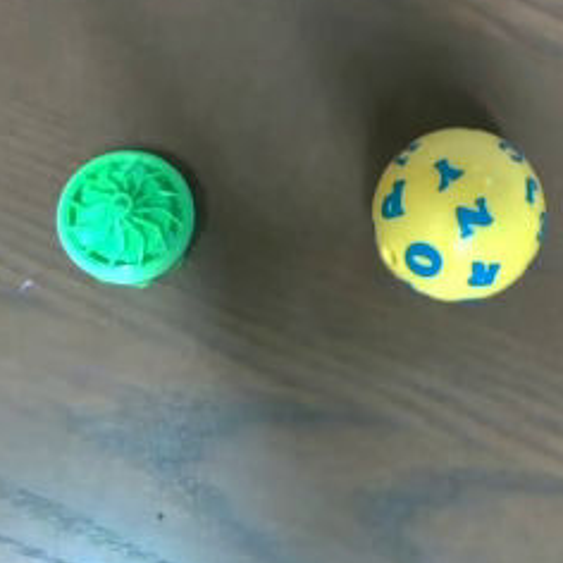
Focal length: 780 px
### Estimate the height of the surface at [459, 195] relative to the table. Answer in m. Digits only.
0.065

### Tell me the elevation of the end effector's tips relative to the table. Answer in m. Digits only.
0.216

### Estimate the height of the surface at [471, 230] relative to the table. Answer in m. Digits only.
0.063

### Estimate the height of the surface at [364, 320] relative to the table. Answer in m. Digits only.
0.000

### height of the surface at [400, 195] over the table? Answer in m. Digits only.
0.052

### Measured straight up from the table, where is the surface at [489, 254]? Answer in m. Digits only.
0.059

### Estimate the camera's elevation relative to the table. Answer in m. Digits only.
0.316

